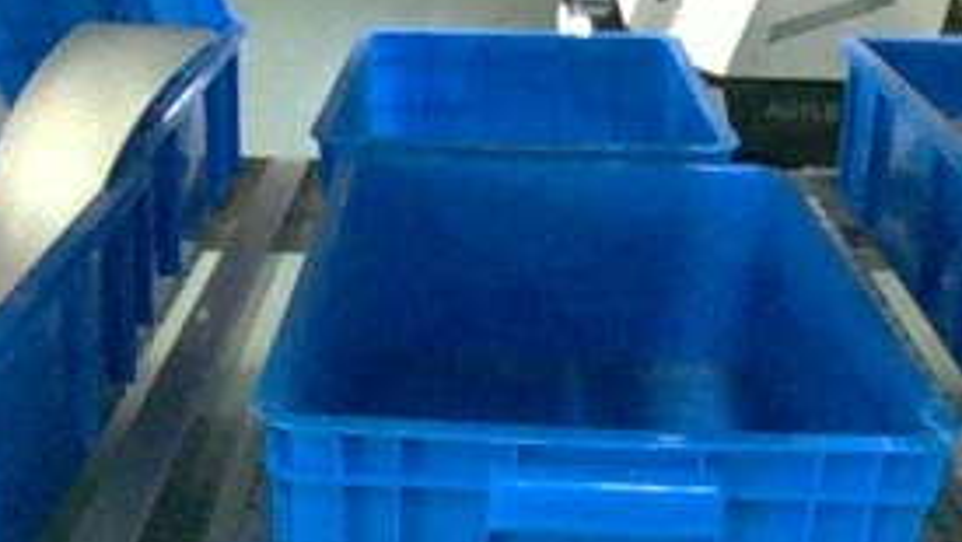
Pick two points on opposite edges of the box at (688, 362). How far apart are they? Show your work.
Physical span ≈ 31.6 cm
Opposite edges: (276, 348), (922, 371)
Apparent span = √((922 − 276)² + (371 − 348)²) = 646 px
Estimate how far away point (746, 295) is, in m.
1.033
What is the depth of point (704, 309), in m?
1.041
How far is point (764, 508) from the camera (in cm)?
63.8
